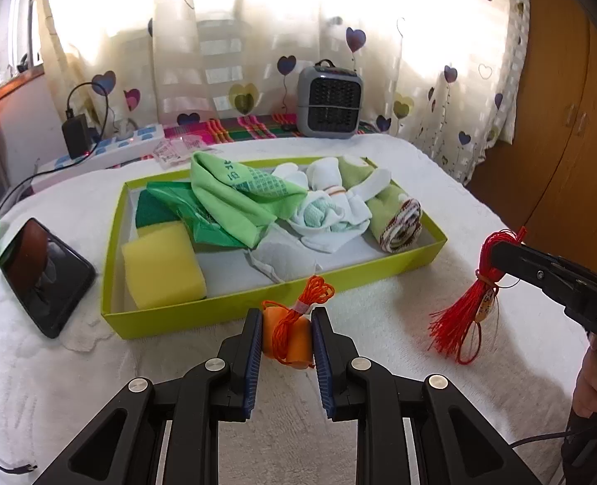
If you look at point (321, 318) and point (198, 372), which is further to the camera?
point (321, 318)

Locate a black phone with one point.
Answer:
(43, 277)

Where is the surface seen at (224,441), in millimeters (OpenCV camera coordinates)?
(-41, 114, 109)

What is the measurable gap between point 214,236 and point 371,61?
0.568 m

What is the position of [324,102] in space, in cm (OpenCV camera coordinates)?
(4.7, -23.7, 38.6)

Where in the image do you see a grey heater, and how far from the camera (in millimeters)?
(329, 103), 388 millimeters

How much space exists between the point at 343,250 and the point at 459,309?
4.35 inches

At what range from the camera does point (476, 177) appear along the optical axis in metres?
0.825

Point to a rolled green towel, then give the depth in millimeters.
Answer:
(400, 220), 204 millimeters

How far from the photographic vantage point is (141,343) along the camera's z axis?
0.460 ft

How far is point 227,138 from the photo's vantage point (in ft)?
1.310

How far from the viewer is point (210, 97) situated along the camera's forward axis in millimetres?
414

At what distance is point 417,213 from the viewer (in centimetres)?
20.7

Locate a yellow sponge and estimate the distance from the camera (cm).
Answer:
(163, 264), 15.0 cm

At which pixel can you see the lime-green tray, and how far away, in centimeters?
(243, 294), 14.3 centimeters

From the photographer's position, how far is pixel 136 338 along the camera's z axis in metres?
0.141

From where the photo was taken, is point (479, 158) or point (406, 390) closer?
point (406, 390)

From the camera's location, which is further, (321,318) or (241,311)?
(241,311)

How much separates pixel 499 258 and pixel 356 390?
0.133 meters

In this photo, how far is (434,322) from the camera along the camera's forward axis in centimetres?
18.7

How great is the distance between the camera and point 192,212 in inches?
6.20

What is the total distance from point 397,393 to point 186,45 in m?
0.502

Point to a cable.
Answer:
[22,469]
